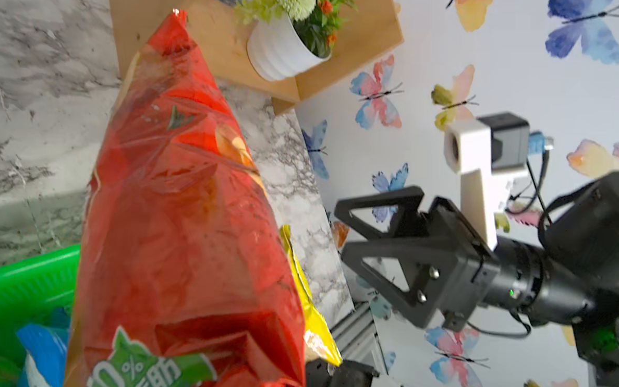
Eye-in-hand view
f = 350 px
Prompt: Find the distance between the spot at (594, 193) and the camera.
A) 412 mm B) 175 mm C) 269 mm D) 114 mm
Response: C) 269 mm

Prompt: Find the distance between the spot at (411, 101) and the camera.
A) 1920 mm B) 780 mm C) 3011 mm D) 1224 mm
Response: B) 780 mm

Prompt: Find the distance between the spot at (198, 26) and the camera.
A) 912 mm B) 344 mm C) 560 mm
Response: C) 560 mm

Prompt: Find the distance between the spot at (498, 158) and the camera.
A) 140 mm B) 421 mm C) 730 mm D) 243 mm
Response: D) 243 mm

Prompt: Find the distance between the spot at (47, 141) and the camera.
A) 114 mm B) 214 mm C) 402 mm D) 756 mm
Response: C) 402 mm

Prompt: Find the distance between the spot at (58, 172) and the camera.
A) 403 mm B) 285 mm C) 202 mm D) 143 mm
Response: A) 403 mm

